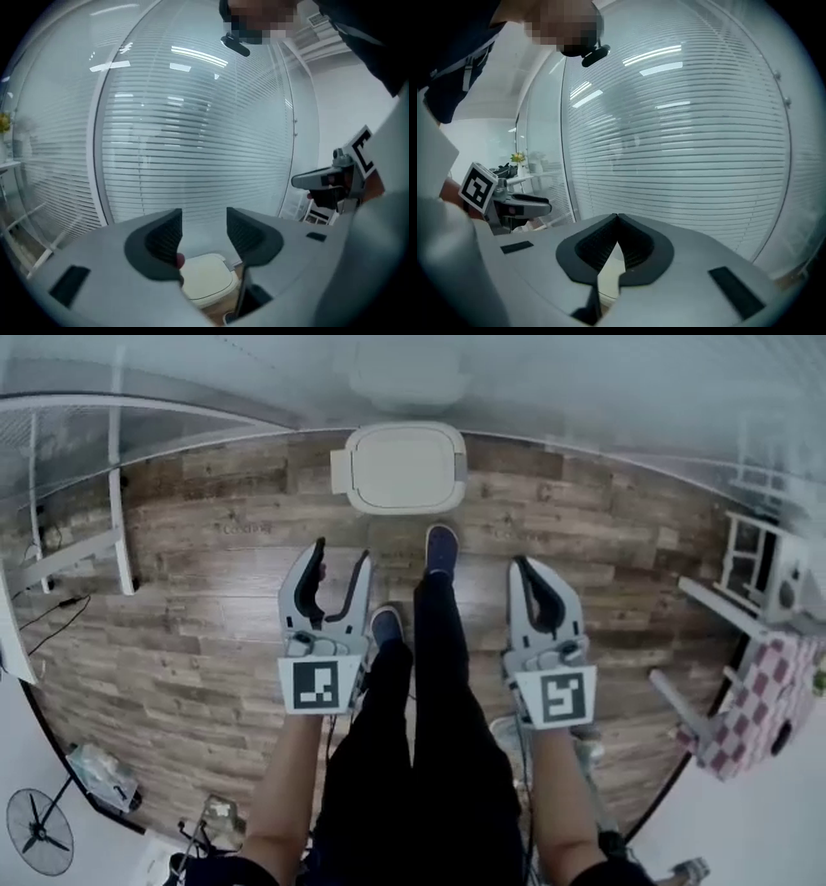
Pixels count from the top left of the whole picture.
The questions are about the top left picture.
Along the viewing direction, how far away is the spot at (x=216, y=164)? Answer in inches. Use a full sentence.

From where the picture was taken, the spot at (x=216, y=164) is about 13.6 in away.

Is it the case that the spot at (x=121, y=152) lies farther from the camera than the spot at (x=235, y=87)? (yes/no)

No

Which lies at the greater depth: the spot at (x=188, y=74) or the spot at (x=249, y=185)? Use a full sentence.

Of the spot at (x=188, y=74) and the spot at (x=249, y=185), the one farther from the camera is the spot at (x=249, y=185).

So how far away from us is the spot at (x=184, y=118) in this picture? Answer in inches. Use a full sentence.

The spot at (x=184, y=118) lies at roughly 11.3 in from the camera.

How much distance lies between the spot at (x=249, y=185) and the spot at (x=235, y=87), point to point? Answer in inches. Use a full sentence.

The distance of the spot at (x=249, y=185) from the spot at (x=235, y=87) is about 16.7 in.

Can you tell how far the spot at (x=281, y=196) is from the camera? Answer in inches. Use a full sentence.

Relative to the camera, the spot at (x=281, y=196) sits at a depth of 22.2 in.

